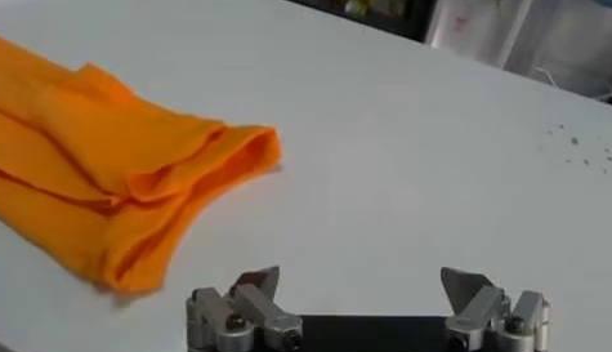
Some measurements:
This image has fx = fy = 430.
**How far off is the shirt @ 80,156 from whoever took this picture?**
Around 34.0 centimetres.

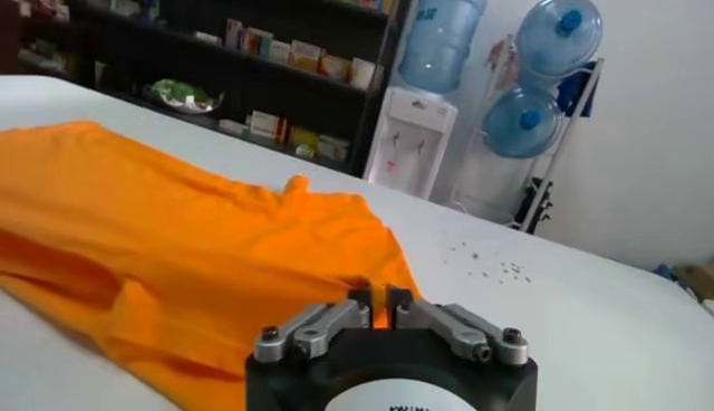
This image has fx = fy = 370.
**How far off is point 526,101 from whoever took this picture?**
Around 141.0 centimetres.

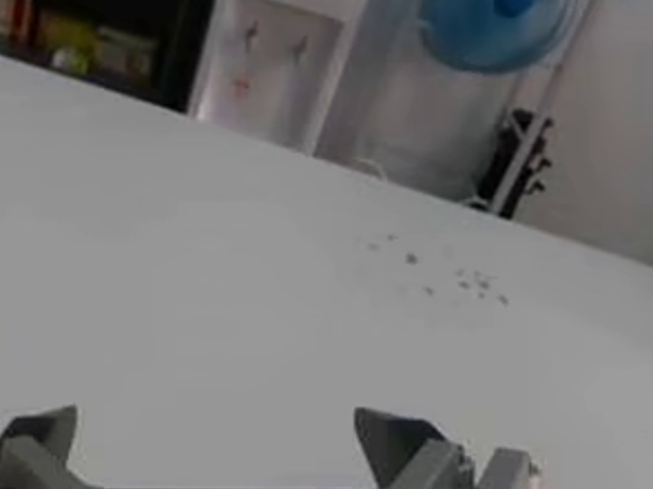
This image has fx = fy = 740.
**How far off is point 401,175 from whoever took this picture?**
Around 202.9 centimetres.

